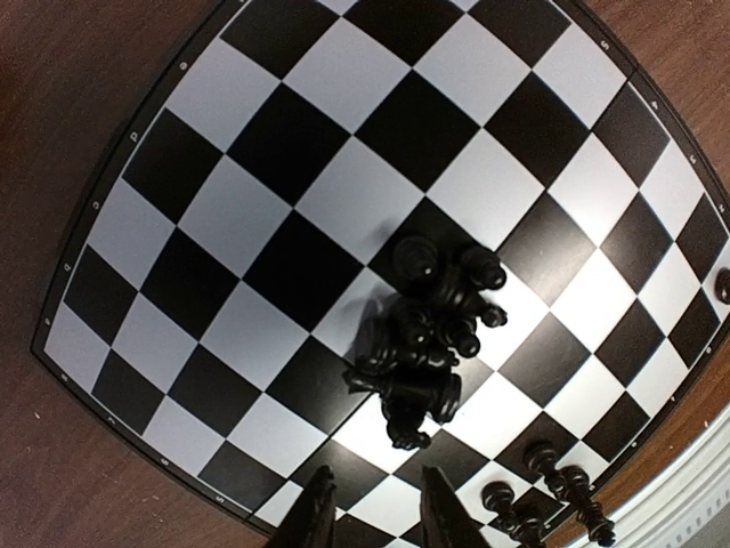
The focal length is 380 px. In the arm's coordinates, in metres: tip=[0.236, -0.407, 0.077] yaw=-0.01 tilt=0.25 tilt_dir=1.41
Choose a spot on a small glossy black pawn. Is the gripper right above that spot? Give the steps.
Small glossy black pawn: at (414, 254)
Spot straight below the gripper: (374, 408)
Gap right in the picture ≈ 0.012 m
Gap up in the picture ≈ 0.056 m
Picture right, in the arm's axes = (cos(yaw), sin(yaw)) = (cos(-0.01), sin(-0.01)) = (1.000, -0.010)
Picture up, in the arm's axes = (-sin(yaw), cos(yaw)) = (0.010, 1.000)
Move = gap right × picture right + gap up × picture up = 0.012 × (1.000, -0.010) + 0.056 × (0.010, 1.000) = (0.013, 0.056) m
New position = tip + move = (0.236, -0.407) + (0.013, 0.056) = (0.249, -0.351) m
Length of the move = √(0.013² + 0.056²) = 0.057 m
Lined up (within 0.02 m)? 0.057 ≥ 0.02, so no
